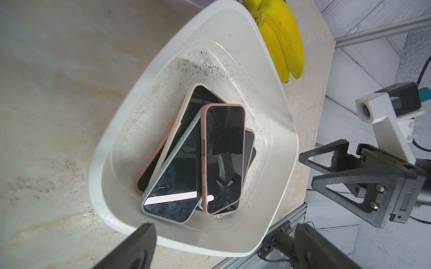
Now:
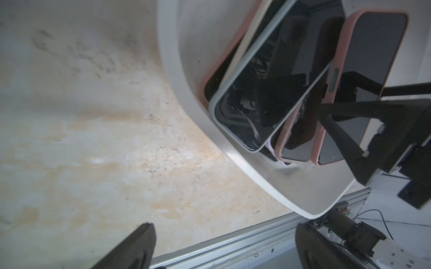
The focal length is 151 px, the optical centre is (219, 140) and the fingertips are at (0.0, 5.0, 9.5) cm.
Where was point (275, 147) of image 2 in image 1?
[203, 207]
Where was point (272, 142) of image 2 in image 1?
[201, 203]
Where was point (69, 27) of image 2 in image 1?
[10, 170]
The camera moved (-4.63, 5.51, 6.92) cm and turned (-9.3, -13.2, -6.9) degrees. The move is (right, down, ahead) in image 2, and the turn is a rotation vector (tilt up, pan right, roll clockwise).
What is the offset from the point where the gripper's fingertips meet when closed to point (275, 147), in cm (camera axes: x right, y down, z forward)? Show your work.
In image 1: (203, 207)
Lens distortion: small
With the camera's turn undone = (203, 207) rotated by (9.3, 13.2, 6.9) degrees = (232, 179)
Parallax in x = 232 - 275 = -43 px
Pixels from centre = 232 - 219 = 13 px
Depth = (focal length * move right - pixels from centre * move ahead) / parallax = (151 * (-4.63) - 13 * 6.92) / (-43) = (-699.13 - 89.96) / (-43) = -789.09 / (-43) = 18.4 cm
Right of the camera = (x - centre x) * depth / focal length = (275 - 219) * 18.4 / 151 = 6.8 cm
Down from the camera = (y - centre y) * depth / focal length = (147 - 140) * 18.4 / 151 = 0.9 cm
Offset = (right, down, depth) - fingertips = (6.8, 0.9, 18.4) - (0.0, 5.0, 9.5) = (6.8, -4.1, 8.9) cm
Between the fingers? no
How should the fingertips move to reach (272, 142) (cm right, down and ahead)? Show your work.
In image 1: (201, 203)
Lens distortion: small
With the camera's turn undone = (201, 203) rotated by (9.3, 13.2, 6.9) degrees = (230, 175)
Parallax in x = 230 - 272 = -42 px
Pixels from centre = 230 - 219 = 11 px
Depth = (focal length * move right - pixels from centre * move ahead) / parallax = (151 * (-4.63) - 11 * 6.92) / (-42) = (-699.13 - 76.12) / (-42) = -775.25 / (-42) = 18.5 cm
Right of the camera = (x - centre x) * depth / focal length = (272 - 219) * 18.5 / 151 = 6.5 cm
Down from the camera = (y - centre y) * depth / focal length = (142 - 140) * 18.5 / 151 = 0.2 cm
Offset = (right, down, depth) - fingertips = (6.5, 0.2, 18.5) - (0.0, 5.0, 9.5) = (6.5, -4.8, 9.0) cm
Between the fingers? no
